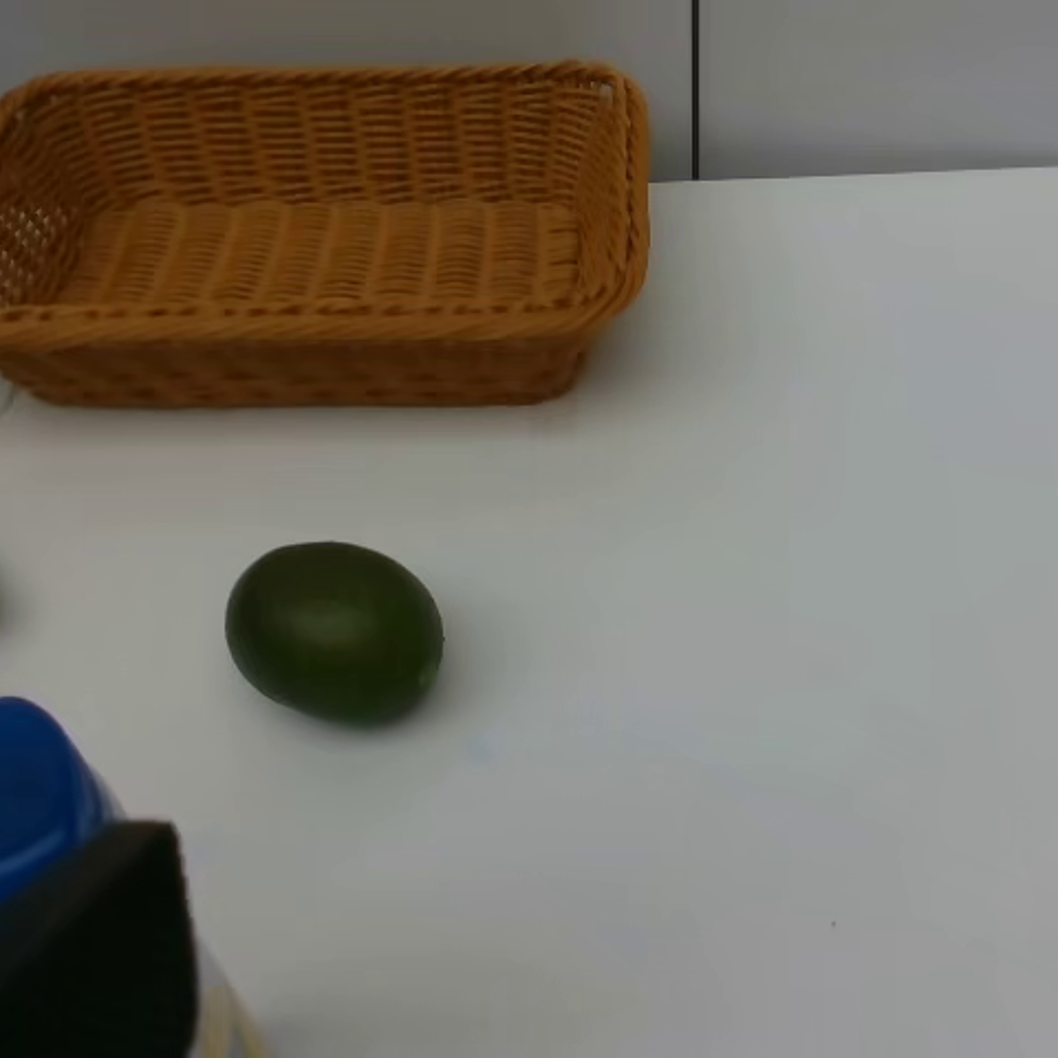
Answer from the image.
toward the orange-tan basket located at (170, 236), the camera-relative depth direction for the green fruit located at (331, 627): farther
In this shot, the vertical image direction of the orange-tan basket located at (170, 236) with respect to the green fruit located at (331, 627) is up.
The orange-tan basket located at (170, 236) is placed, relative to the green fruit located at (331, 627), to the left in this shot.
